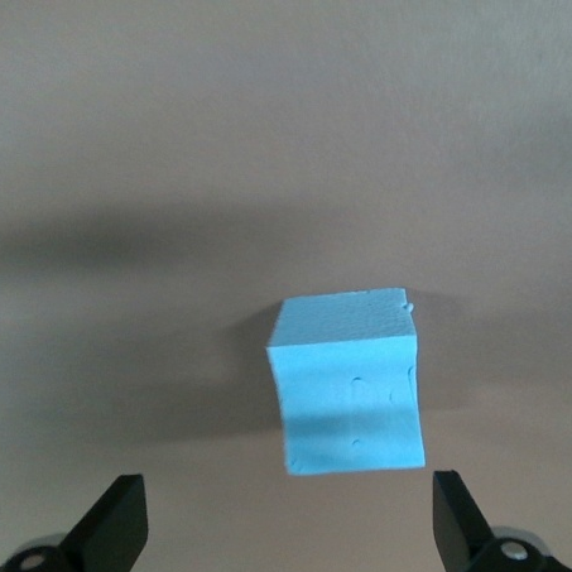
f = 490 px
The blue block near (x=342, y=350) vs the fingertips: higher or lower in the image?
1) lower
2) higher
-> 2
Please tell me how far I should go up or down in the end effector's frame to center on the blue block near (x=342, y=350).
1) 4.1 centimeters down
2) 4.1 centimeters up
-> 2
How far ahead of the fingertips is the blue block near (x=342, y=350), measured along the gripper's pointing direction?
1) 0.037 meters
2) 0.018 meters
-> 2
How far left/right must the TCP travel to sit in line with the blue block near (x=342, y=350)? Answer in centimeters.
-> 1.8 centimeters to the right
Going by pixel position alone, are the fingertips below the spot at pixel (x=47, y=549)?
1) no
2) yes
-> 1
